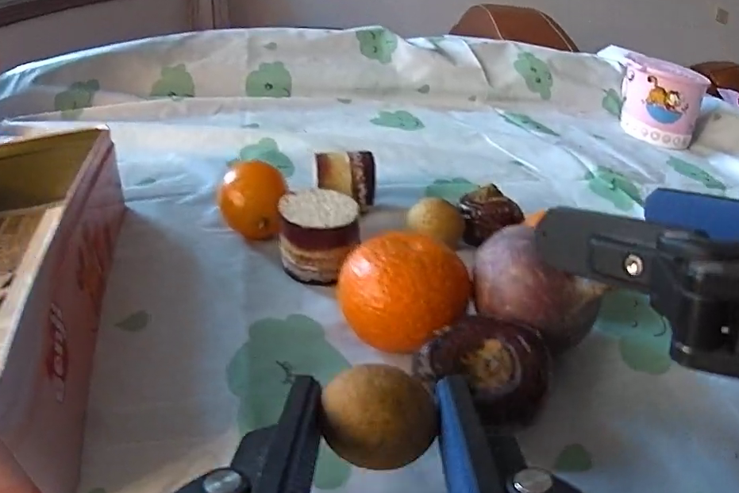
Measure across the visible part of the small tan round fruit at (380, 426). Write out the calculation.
Actual span ~ 2.5 cm
Edges: (380, 363), (380, 471)
Span in the image = 471 - 363 = 108 px
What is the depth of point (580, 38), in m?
2.254
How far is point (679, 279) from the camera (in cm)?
7.9
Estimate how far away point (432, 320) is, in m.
0.153
